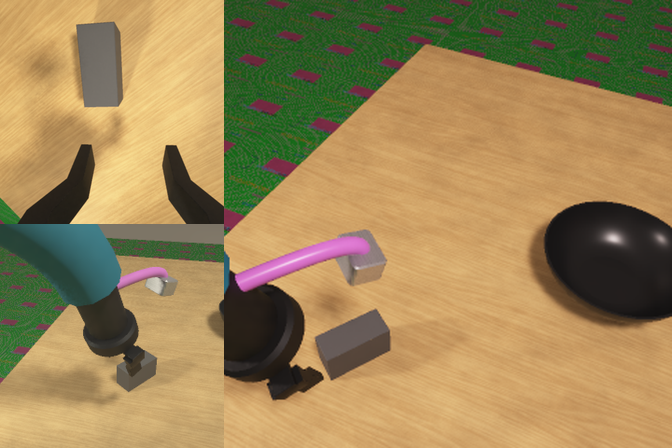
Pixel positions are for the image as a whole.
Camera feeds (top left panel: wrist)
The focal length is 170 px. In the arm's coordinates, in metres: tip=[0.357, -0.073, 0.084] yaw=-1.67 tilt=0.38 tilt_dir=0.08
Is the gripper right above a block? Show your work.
Block: at (100, 64)
Going straight down, the gripper lands at: (133, 118)
Error right in the image ≈ -0.028 m
Error up in the image ≈ 0.062 m
Image right, in the arm's axes = (cos(yaw), sin(yaw)) = (cos(-1.67), sin(-1.67)) = (-0.099, -0.995)
Image up, in the arm's axes = (-sin(yaw), cos(yaw)) = (0.995, -0.099)
Move = error right × image right + error up × image up = -0.028 × (-0.099, -0.995) + 0.062 × (0.995, -0.099) = (0.064, 0.022) m
Target = tip + move = (0.357, -0.073) + (0.064, 0.022) = (0.421, -0.051) m
Distance to move = √(0.064² + 0.022²) = 0.068 m
Lined up (within 0.02 m)? 0.068 ≥ 0.02, so no
